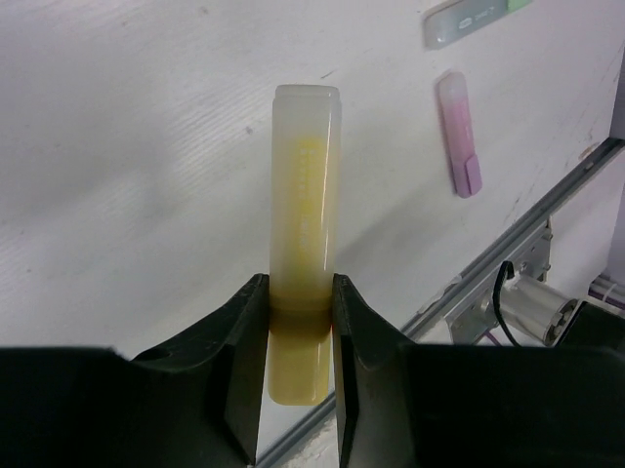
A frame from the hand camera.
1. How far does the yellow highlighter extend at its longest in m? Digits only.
0.112
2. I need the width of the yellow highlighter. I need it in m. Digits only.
0.022
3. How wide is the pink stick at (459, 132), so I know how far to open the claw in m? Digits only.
0.023
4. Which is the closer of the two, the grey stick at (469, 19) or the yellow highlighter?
yellow highlighter
